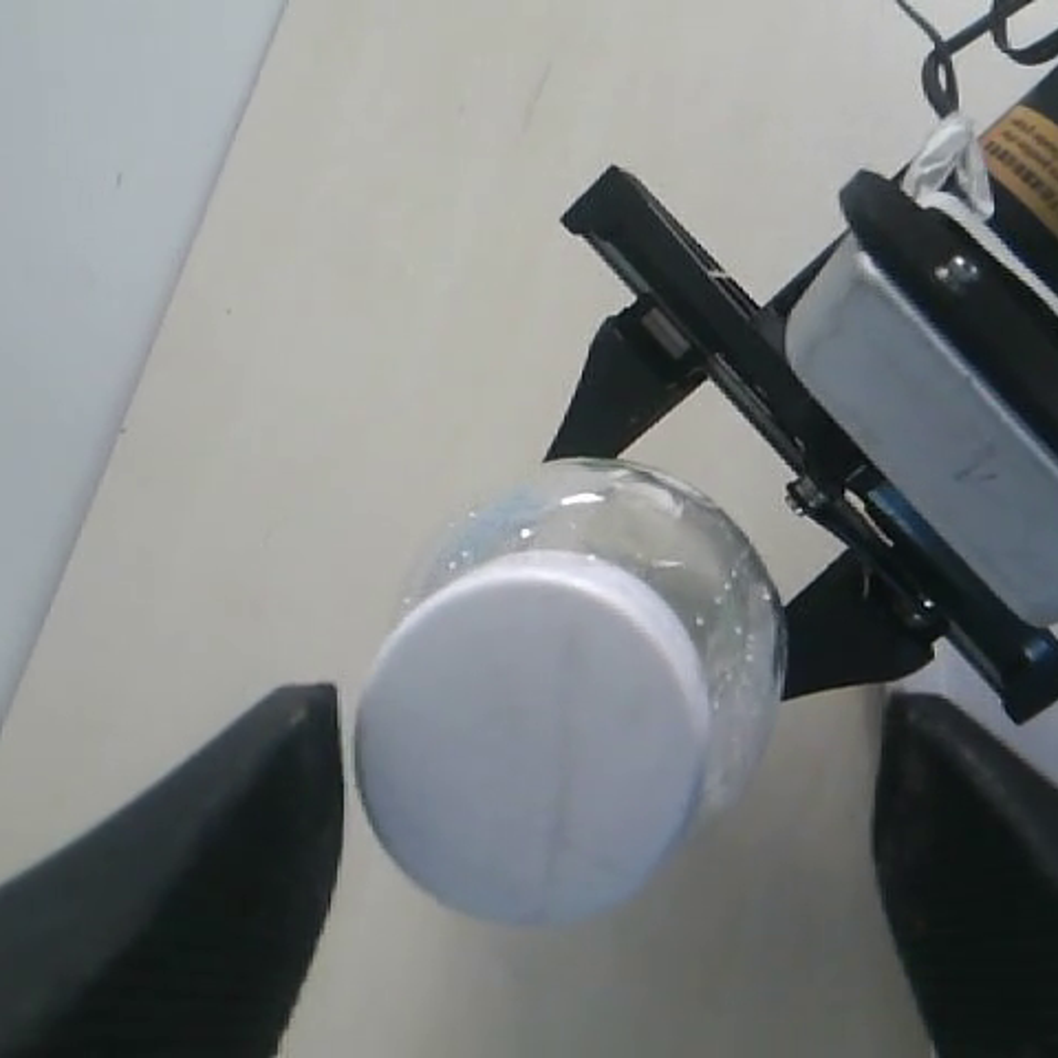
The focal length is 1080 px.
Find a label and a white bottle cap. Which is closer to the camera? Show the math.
Label: pixel (1037, 159), depth ≈ 22.3 cm
White bottle cap: pixel (536, 704), depth ≈ 11.0 cm
Depths: 11.0 < 22.3
Closer to the camera: white bottle cap
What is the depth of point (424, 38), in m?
0.472
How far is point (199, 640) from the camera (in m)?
0.393
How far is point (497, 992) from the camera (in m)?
0.322
